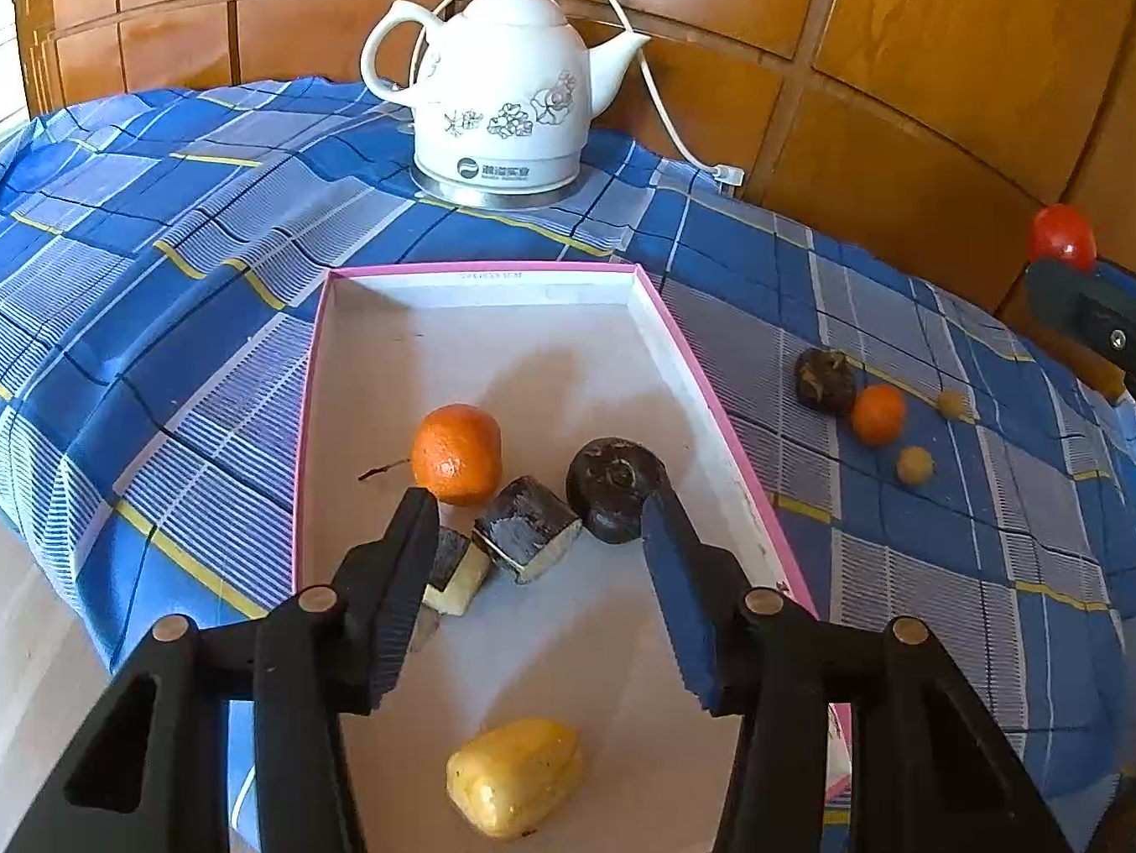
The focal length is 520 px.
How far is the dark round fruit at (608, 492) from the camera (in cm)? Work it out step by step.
Real span ~ 4.2 cm
Opposite edges: (587, 529), (638, 443)
Apparent span = sqrt((638 - 587)**2 + (529 - 443)**2) = 100 px
Depth = focal length * real span / apparent span = 520 * 4.2 / 100 = 21.8 cm
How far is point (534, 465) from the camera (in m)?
0.235
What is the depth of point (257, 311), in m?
0.280
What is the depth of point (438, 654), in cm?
16.8
